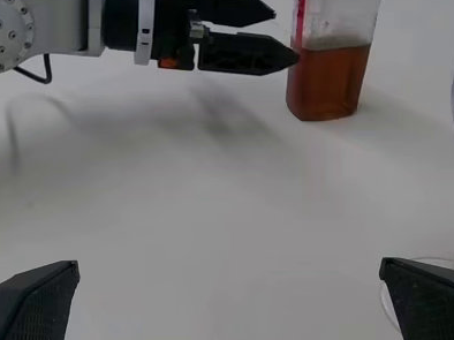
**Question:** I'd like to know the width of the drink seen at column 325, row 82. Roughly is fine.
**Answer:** The drink seen at column 325, row 82: about 2 in.

